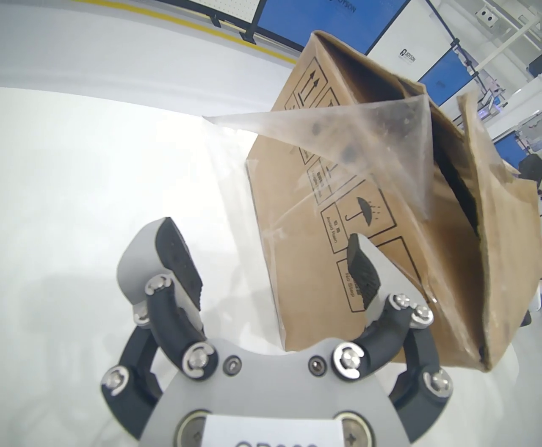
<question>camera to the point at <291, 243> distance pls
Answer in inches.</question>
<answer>7.8 inches</answer>
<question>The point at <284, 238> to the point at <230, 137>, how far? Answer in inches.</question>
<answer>7.0 inches</answer>
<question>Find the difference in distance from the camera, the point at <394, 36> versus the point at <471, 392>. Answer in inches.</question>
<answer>75.2 inches</answer>
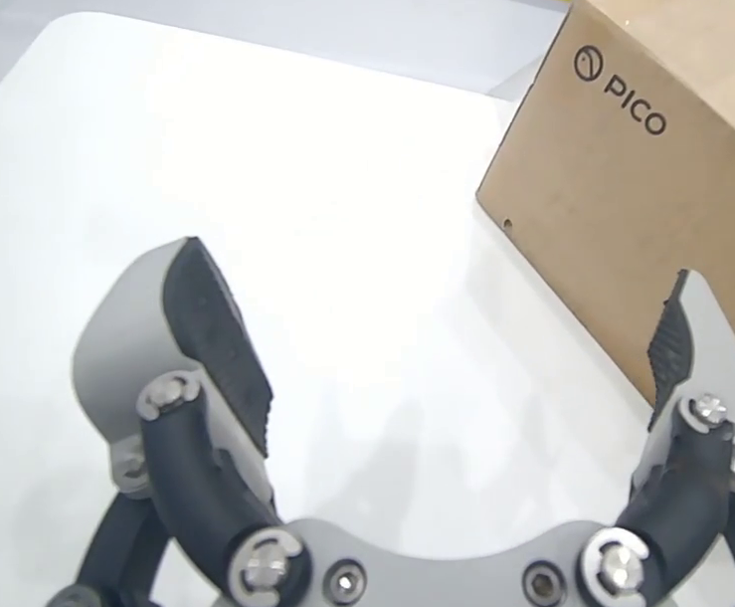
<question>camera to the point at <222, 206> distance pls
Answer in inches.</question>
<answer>12.3 inches</answer>
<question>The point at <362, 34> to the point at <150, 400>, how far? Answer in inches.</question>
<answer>65.7 inches</answer>
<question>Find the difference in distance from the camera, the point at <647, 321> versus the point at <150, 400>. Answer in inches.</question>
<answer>6.9 inches</answer>
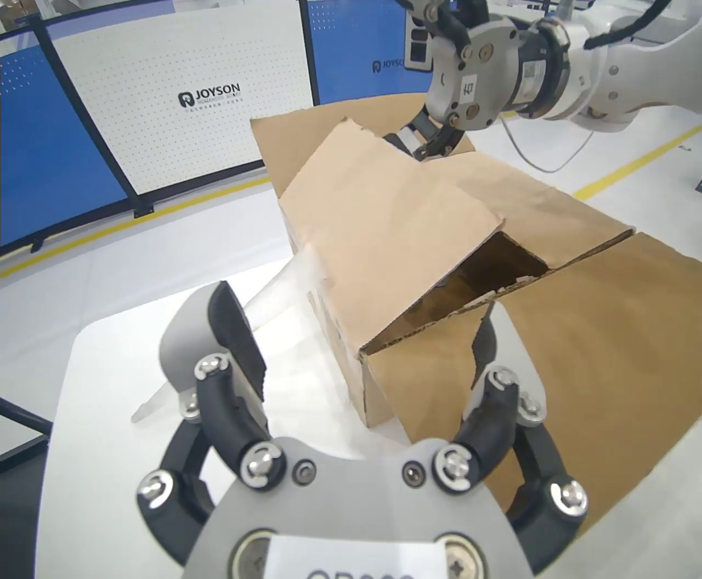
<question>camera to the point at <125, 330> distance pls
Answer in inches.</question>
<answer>15.4 inches</answer>
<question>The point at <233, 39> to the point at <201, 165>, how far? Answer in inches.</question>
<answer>33.1 inches</answer>
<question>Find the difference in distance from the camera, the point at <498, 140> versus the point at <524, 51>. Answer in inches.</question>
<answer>93.3 inches</answer>
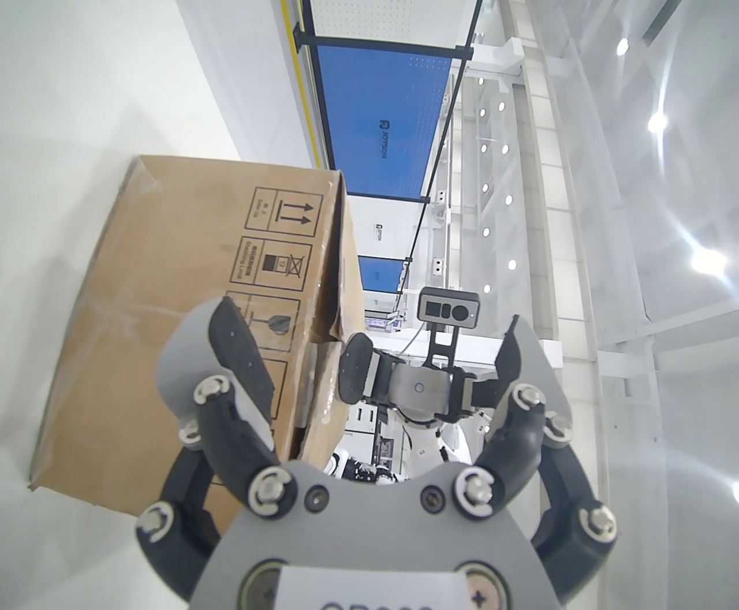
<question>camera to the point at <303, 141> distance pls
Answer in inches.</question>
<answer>85.5 inches</answer>
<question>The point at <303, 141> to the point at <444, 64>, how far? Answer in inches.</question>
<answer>45.6 inches</answer>
